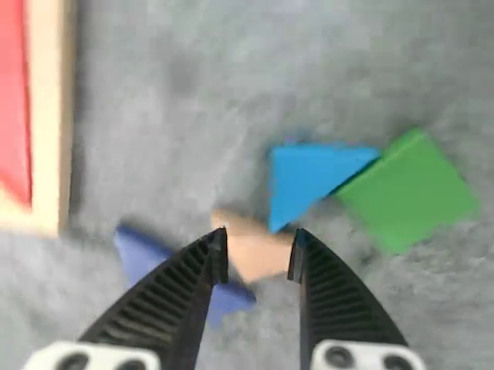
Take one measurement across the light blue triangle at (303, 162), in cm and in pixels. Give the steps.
True span ~ 2.1 cm
Edge pixels: (288, 143), (327, 193)
Apparent span = sqrt((327 - 288)**2 + (193 - 143)**2) = 63 px
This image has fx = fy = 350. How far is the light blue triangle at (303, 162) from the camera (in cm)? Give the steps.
Depth = focal length * true span / apparent span = 350 * 2.1 / 63 = 11.7 cm
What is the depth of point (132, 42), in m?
0.111
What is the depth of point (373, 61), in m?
0.111
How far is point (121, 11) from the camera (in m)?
0.108
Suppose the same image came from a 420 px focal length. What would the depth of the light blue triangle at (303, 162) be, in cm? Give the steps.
Depth = focal length * true span / apparent span = 420 * 2.1 / 63 = 14.0 cm
